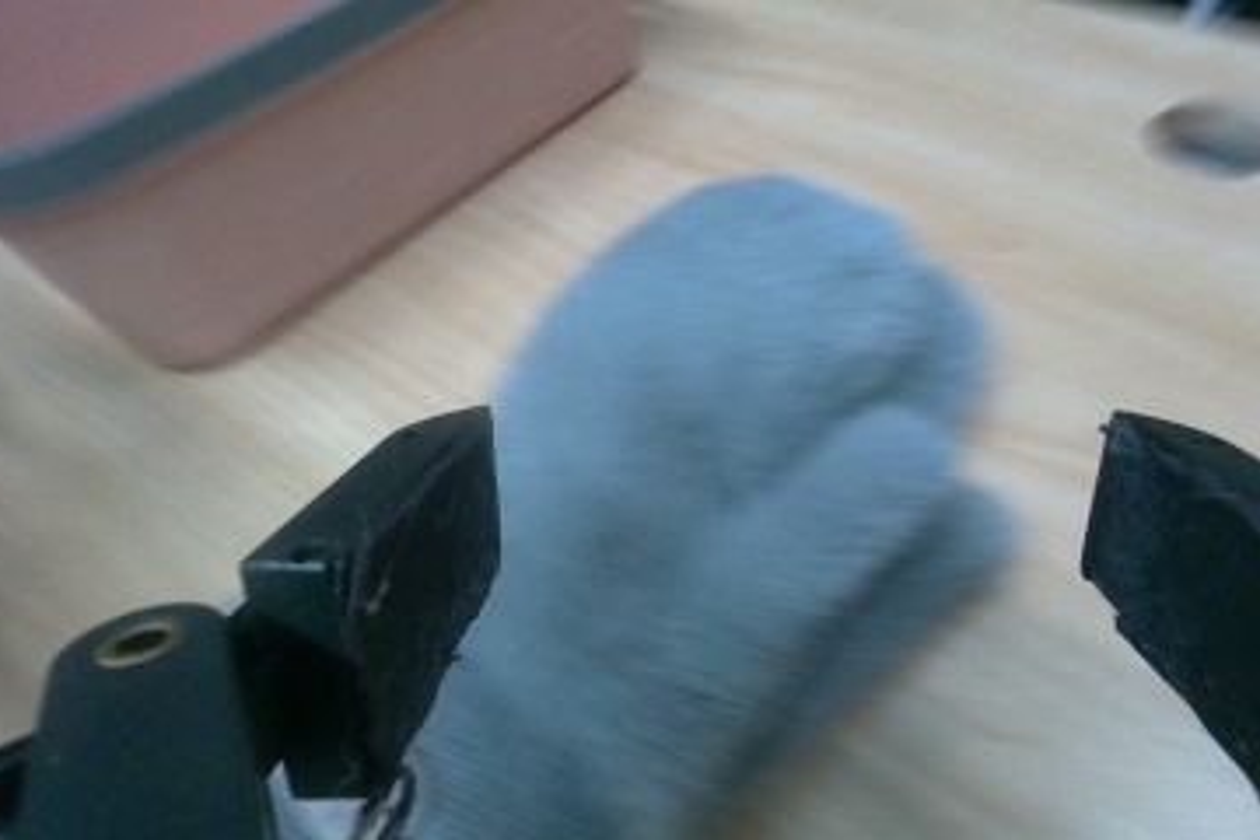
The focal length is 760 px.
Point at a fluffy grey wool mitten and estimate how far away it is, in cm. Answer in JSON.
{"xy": [750, 533], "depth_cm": 17.8}
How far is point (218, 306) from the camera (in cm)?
25.0
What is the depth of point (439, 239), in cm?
29.7
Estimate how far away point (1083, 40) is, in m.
0.353
